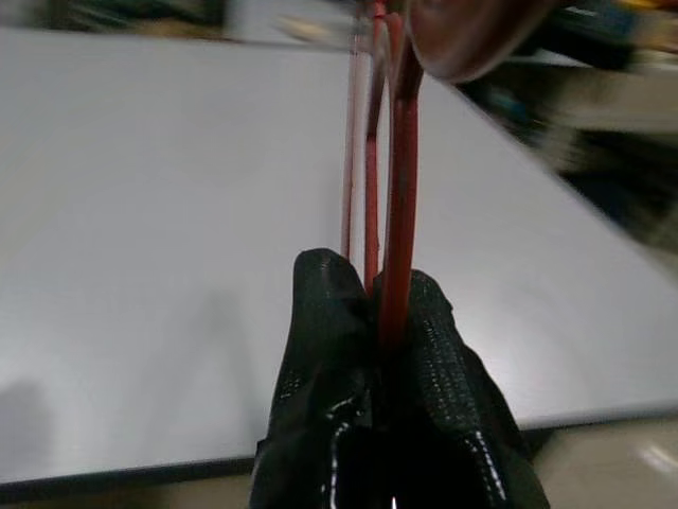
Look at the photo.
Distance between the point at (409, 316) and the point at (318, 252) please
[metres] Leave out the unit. 0.026
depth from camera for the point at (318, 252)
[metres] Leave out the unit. 0.088
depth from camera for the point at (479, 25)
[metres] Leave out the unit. 0.053
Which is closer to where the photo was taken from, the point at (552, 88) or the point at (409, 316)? point at (409, 316)
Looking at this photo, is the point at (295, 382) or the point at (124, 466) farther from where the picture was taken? point at (124, 466)
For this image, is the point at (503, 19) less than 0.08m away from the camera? yes
